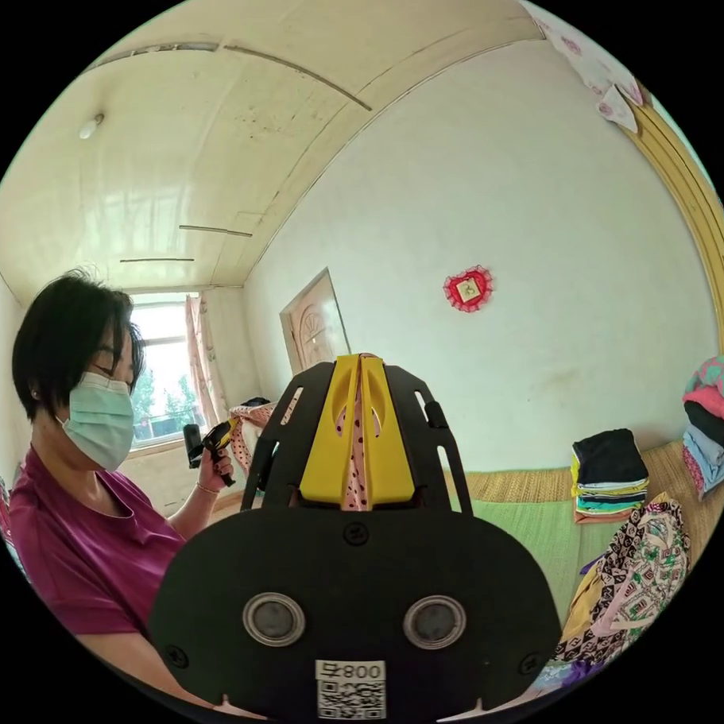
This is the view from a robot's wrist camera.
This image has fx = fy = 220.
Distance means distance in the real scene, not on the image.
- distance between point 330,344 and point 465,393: 5 feet
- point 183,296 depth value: 10 feet
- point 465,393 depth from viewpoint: 4 feet
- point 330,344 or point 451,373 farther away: point 330,344
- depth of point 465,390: 4 feet
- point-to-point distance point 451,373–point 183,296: 13 feet
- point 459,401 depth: 5 feet
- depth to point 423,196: 4 feet
